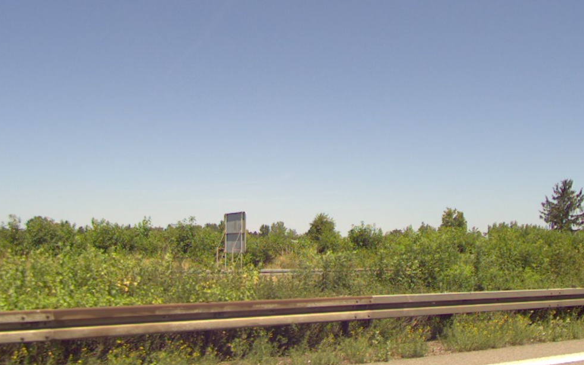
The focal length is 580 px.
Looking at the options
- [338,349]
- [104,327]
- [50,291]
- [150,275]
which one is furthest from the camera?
[150,275]

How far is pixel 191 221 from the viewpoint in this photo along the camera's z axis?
120 ft

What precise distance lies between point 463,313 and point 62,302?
590 centimetres

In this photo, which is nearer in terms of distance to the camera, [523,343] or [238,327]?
[238,327]

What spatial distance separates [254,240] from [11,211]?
14.0 meters

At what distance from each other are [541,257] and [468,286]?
2546 mm

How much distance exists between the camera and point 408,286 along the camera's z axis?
8.65m

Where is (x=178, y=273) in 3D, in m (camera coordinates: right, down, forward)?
(-1.50, 1.17, 7.63)

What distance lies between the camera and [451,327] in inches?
320

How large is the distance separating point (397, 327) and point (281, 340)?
1.81m

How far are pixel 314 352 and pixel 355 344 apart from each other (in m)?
0.60

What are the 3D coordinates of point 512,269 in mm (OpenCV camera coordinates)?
(3891, 1482, 10388)

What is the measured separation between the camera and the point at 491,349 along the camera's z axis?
24.6ft

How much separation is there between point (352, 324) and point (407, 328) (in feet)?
2.36

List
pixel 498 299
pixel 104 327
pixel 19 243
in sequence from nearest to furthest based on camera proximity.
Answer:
pixel 104 327 → pixel 498 299 → pixel 19 243

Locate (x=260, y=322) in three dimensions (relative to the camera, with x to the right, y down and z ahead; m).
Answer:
(-0.38, 1.63, 6.96)

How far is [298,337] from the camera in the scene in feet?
23.6

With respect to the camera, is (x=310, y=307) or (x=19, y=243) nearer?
(x=310, y=307)

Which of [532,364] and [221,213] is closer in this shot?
[532,364]

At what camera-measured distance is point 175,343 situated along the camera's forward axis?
6.50 metres

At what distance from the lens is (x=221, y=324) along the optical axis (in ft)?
21.4

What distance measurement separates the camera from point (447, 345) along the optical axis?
25.4 ft

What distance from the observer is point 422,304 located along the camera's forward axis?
8.12 m
